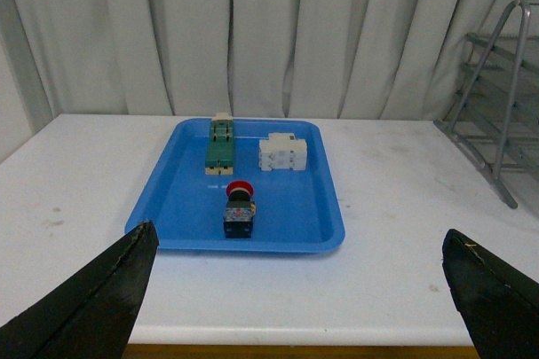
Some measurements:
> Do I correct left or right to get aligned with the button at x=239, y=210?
Left, that's it.
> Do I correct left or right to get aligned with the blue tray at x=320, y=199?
Right, that's it.
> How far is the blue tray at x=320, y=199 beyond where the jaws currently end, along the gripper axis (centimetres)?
Around 32.2 centimetres to go.
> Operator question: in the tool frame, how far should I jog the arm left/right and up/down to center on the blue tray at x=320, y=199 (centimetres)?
It's 7.4 centimetres right and 24.0 centimetres down in the gripper's frame.
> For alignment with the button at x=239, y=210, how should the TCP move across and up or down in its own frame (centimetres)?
In the tool frame, pointing the fingers straight at the button at x=239, y=210 calls for a shift of 3.7 centimetres left and 22.2 centimetres down.
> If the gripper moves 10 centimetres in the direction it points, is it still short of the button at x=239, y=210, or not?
Yes
